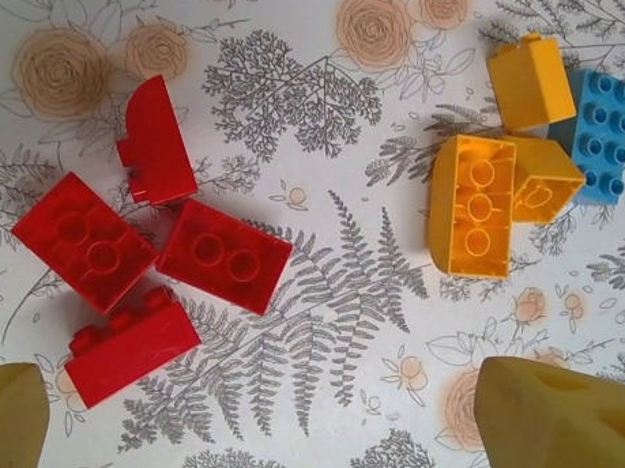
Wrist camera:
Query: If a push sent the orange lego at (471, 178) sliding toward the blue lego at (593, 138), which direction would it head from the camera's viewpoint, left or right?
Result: right
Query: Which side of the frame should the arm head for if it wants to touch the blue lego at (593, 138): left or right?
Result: right
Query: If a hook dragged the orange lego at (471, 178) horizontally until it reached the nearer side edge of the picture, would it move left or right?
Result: right
